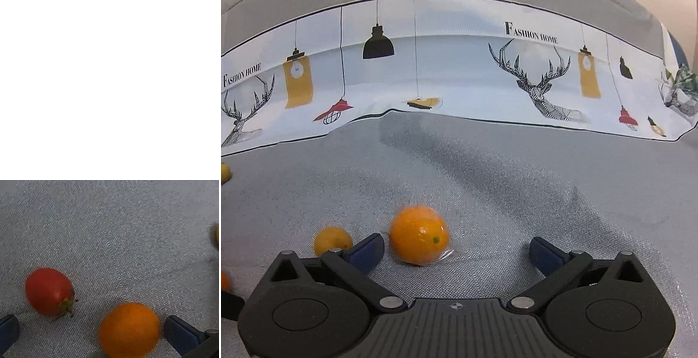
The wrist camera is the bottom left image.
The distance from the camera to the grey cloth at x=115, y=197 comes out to 169 mm.
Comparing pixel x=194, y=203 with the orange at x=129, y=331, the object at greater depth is pixel x=194, y=203.
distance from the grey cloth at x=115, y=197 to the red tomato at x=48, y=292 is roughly 90 mm
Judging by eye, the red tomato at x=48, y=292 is 129 mm from the camera.
